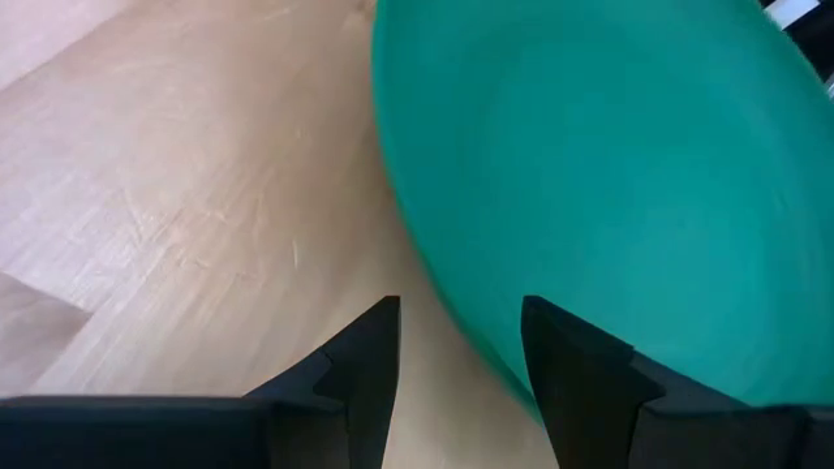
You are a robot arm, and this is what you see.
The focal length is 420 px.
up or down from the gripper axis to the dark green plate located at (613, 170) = up
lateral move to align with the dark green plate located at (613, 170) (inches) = right by 2.7
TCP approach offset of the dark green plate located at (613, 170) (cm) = 7.8
